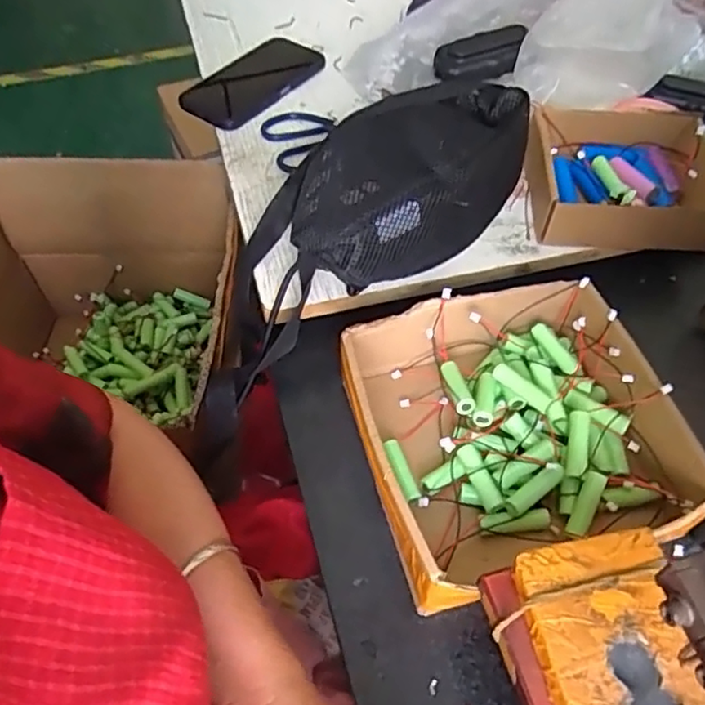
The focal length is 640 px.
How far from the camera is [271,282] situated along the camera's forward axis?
0.541 meters

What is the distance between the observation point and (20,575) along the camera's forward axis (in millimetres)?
223

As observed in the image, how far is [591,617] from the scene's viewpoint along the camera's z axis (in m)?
0.315

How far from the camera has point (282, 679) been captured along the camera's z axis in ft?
1.075

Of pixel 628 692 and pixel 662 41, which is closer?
pixel 628 692

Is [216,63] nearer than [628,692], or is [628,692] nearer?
[628,692]

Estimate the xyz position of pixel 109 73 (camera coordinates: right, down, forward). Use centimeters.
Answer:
(-88.6, -102.2, 236.0)

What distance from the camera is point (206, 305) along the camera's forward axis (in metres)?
0.884

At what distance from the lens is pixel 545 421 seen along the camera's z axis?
47.0 cm

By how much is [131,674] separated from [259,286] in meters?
0.347

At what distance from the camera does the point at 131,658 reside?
0.243m

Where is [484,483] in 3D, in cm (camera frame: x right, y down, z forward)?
(9.2, 9.1, 43.9)

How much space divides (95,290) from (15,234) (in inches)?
4.50

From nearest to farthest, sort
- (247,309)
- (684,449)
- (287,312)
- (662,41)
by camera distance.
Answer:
(684,449)
(287,312)
(247,309)
(662,41)

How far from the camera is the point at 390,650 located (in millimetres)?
397

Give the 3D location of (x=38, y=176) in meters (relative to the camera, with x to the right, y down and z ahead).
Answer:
(-0.352, -0.197, 0.727)

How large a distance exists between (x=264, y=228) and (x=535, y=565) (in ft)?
1.170

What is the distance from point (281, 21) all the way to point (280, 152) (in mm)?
296

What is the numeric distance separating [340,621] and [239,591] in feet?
0.276

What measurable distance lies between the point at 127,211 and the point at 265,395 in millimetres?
279

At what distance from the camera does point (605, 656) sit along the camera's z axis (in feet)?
0.996

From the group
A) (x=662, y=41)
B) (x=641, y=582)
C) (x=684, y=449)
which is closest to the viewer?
(x=641, y=582)

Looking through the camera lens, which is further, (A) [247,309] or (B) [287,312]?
(A) [247,309]
